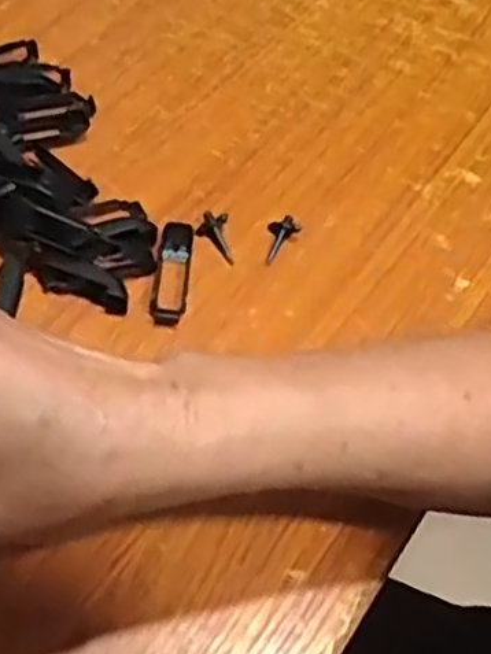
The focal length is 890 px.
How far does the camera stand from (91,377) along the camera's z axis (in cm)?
27.6

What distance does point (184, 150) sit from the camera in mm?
495

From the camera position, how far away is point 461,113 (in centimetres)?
53.6

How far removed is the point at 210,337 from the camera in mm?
432

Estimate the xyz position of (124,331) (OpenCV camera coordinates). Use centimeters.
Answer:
(-5.9, 0.2, 42.9)

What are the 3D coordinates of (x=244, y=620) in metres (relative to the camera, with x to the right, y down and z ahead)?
(-0.001, 0.116, 0.361)

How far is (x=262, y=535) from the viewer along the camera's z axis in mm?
377

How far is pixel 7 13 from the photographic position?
54.7 centimetres

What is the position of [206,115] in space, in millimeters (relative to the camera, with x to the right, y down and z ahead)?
(-23, -123, 510)

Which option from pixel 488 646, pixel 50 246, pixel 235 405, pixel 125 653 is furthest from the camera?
pixel 488 646

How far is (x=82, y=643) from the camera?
0.349 m

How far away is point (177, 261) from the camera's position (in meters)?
0.447

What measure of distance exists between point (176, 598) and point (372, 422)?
0.118 m

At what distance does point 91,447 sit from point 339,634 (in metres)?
0.155

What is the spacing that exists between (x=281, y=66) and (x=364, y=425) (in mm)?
310

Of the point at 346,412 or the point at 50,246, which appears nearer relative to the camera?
the point at 346,412

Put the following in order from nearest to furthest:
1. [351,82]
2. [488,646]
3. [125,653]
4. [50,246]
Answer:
[125,653], [50,246], [488,646], [351,82]

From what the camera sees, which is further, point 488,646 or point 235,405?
point 488,646

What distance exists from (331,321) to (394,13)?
249 millimetres

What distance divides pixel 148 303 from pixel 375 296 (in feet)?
0.373

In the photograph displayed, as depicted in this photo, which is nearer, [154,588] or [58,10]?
[154,588]

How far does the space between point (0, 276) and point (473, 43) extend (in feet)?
1.116

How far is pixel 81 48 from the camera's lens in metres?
0.537
